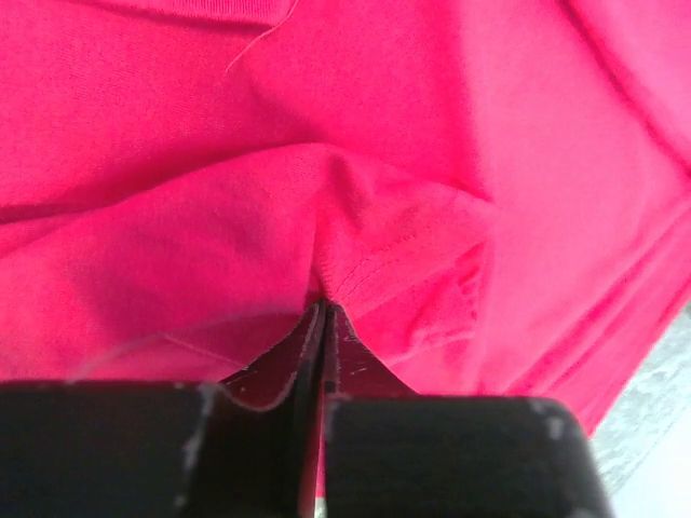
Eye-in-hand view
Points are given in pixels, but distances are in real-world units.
Estimate the distance that separates point (287, 302) and point (80, 355).

6.3 cm

Could you estimate how far point (287, 302) is from the camera?

14.5 cm

Which is the far one, point (257, 201) or point (511, 464)?

point (257, 201)

What distance is point (151, 65) from the camera at?

10.2 cm

the depth at point (357, 201)?

14.0 cm

Camera-to-point (642, 105) range?

20.4 cm

